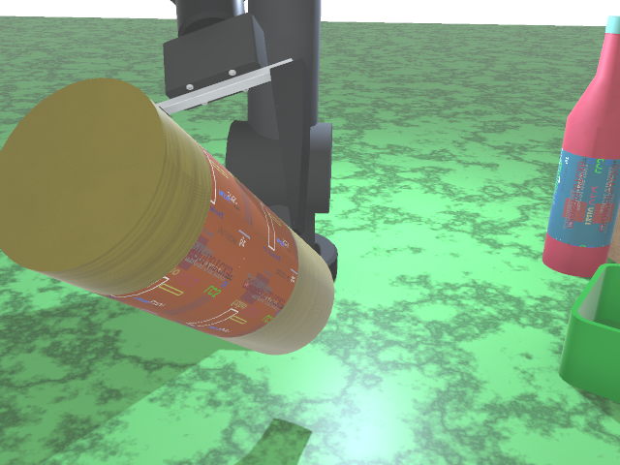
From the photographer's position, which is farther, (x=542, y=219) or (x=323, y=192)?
(x=542, y=219)

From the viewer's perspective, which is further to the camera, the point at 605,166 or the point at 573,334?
the point at 605,166

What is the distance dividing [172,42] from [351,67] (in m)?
2.063

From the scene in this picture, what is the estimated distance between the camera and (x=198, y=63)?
44.0 cm

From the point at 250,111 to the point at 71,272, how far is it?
0.447 meters

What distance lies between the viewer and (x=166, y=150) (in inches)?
9.54

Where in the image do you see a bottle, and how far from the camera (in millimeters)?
(154, 221), 242 millimeters

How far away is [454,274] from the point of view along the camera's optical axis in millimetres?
752

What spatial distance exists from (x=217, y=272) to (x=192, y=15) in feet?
0.765

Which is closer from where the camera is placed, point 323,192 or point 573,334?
point 573,334

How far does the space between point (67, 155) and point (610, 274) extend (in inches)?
22.26

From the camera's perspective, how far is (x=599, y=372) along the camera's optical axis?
53.1 cm

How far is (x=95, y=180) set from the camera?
0.247m

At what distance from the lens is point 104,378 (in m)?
0.550

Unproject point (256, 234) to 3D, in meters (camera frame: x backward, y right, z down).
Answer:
(-0.320, -0.028, 0.001)

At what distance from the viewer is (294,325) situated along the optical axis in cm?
39.9

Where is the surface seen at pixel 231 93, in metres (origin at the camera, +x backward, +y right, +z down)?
(-0.445, -0.058, -0.102)

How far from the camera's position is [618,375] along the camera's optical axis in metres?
0.522
